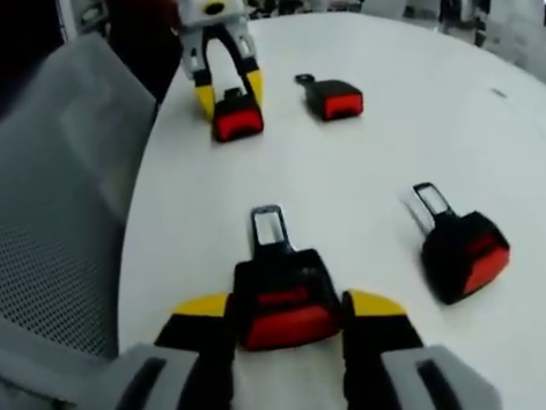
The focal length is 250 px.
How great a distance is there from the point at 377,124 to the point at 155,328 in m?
0.273

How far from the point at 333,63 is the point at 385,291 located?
0.427m

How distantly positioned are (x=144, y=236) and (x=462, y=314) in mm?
229

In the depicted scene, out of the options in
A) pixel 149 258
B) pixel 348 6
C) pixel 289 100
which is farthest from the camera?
pixel 348 6

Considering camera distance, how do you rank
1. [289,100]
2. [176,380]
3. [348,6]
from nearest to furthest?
[176,380], [289,100], [348,6]

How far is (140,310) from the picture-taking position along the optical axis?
0.436 ft

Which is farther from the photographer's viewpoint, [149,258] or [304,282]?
[149,258]

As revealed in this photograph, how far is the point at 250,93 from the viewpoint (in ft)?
0.931

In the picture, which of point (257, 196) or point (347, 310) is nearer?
point (347, 310)

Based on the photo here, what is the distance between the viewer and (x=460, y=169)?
0.177 metres

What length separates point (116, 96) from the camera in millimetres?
275

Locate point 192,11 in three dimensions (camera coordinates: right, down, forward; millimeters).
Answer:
(-93, -213, 198)

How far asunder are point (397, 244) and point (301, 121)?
0.174 meters

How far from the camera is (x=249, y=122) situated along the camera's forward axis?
0.233m

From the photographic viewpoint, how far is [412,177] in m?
0.180

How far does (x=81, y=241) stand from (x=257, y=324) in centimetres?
16.6

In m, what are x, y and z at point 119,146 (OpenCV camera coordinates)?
(-0.190, -0.069, 0.253)

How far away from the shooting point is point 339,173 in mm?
194

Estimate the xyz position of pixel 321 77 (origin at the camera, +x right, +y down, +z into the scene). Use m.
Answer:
(0.077, -0.206, 0.352)

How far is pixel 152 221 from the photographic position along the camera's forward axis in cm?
18.6

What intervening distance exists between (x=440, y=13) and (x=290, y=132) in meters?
5.694

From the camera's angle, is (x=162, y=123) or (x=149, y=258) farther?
(x=162, y=123)

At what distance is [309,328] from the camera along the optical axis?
0.326 ft
